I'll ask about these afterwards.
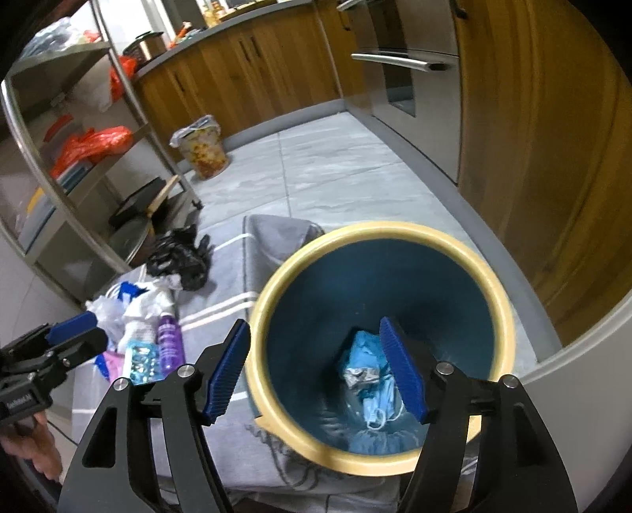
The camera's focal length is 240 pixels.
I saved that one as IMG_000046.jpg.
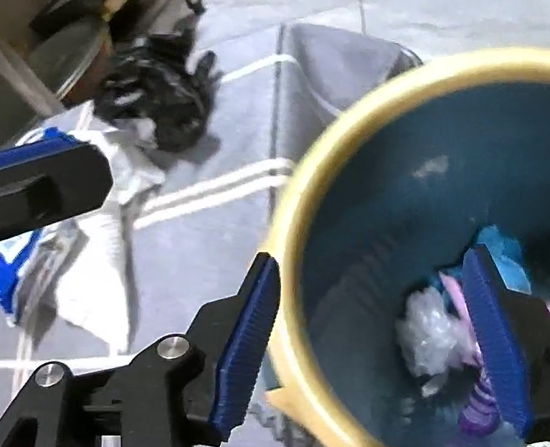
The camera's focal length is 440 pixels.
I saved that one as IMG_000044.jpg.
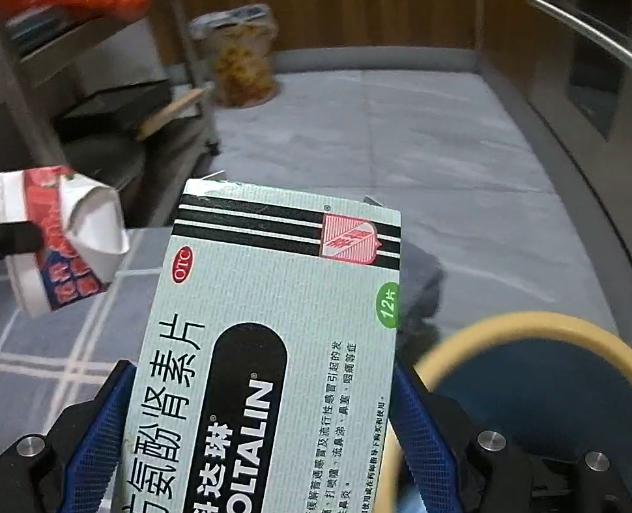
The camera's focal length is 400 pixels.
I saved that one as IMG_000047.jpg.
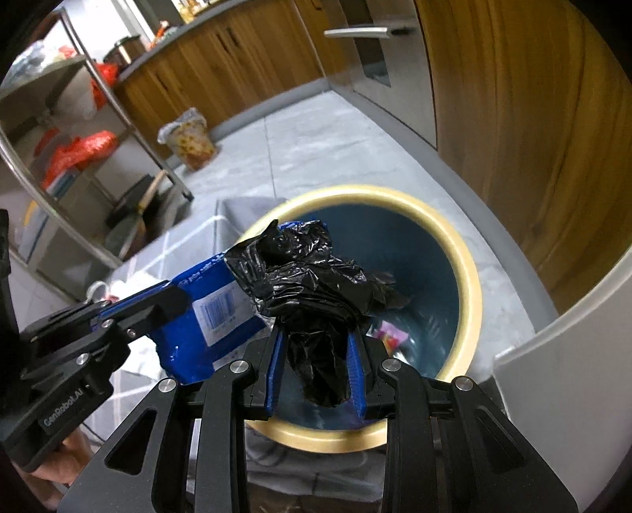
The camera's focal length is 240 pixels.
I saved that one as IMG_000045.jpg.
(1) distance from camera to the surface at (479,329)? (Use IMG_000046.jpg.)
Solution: About 20.5 centimeters.
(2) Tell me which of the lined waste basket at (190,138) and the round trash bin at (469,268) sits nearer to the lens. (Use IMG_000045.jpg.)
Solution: The round trash bin.
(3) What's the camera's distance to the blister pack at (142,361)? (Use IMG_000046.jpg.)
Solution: About 23.1 centimeters.
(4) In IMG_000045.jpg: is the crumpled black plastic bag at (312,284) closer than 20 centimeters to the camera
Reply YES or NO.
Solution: YES.
